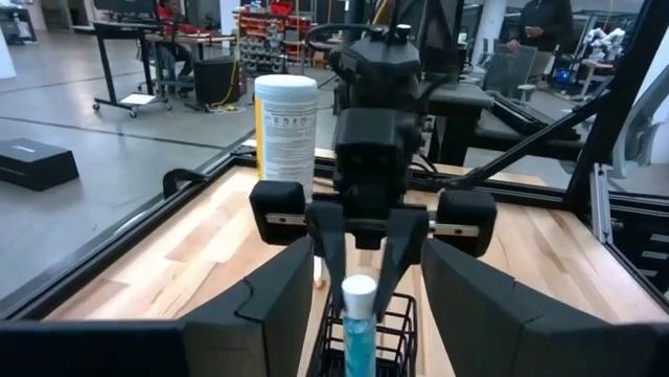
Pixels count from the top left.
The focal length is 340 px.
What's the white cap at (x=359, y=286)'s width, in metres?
The white cap at (x=359, y=286): about 0.02 metres.
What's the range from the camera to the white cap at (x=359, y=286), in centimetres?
Somewhere near 21 centimetres.
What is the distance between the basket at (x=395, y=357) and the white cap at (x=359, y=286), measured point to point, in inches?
Straight line: 6 inches.
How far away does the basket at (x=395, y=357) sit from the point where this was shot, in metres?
About 0.33 metres from the camera.
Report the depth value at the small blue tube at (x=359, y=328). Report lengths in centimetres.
21 centimetres from the camera.
